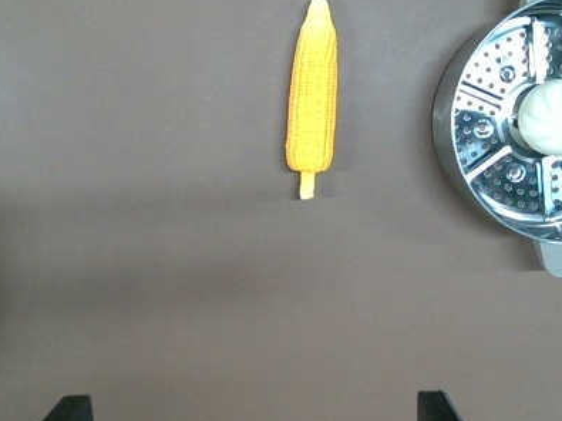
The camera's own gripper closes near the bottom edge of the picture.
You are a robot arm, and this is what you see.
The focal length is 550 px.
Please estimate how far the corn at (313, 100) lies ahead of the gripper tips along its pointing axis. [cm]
Approx. 40.3 centimetres.
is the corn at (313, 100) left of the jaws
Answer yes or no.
No.
